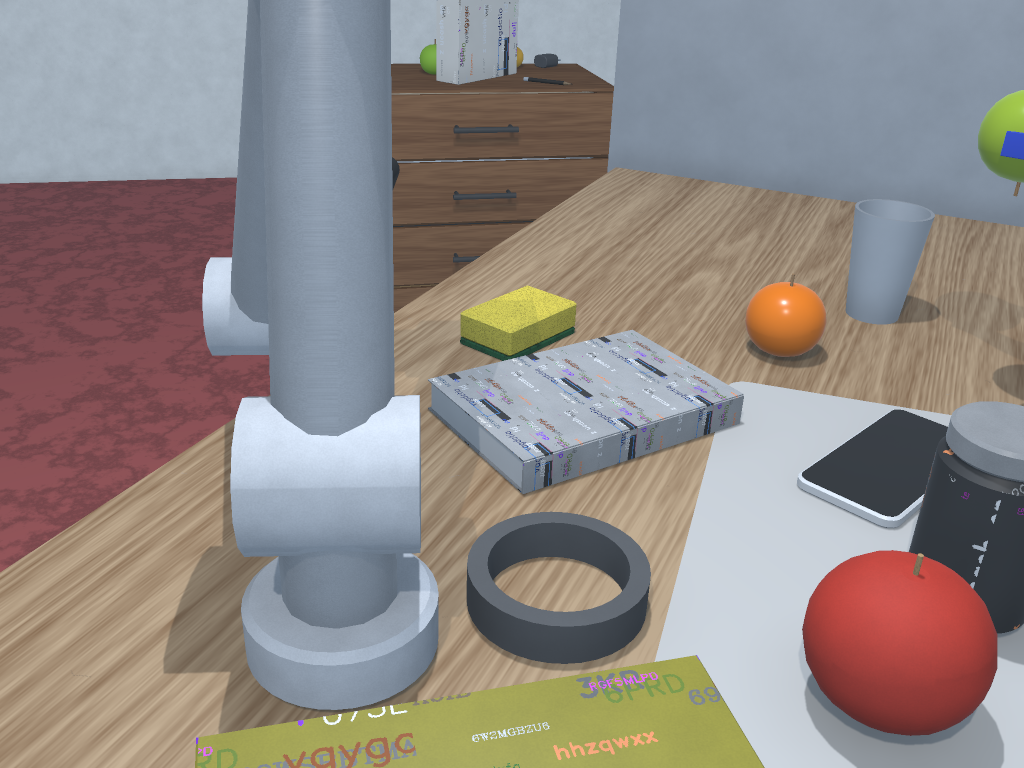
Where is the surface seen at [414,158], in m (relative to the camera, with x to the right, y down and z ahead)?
(-0.192, -0.443, 1.910)

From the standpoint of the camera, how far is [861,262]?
0.868 meters

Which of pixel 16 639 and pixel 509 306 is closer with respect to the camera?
pixel 16 639

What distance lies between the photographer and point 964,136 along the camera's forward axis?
1.155 m

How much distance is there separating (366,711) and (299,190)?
8.24 inches

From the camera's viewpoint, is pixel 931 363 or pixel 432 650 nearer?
pixel 432 650

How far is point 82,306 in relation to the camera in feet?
8.349

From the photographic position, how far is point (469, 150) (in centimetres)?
192.7

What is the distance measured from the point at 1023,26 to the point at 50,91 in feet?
10.665

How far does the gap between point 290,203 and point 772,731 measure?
0.321 metres

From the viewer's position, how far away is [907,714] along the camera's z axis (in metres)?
0.416

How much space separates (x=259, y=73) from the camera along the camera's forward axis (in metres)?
0.482

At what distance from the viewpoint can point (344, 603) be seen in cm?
44.6

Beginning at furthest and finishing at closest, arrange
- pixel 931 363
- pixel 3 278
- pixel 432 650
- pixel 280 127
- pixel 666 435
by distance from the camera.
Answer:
pixel 3 278, pixel 931 363, pixel 666 435, pixel 432 650, pixel 280 127

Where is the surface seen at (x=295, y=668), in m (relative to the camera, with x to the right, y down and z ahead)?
(-0.098, 0.128, 0.439)

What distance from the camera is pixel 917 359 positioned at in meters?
0.821

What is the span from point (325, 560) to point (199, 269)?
2.548 meters

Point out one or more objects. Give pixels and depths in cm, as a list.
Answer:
- sponge (517, 323): 78.6 cm
- phone (878, 469): 64.2 cm
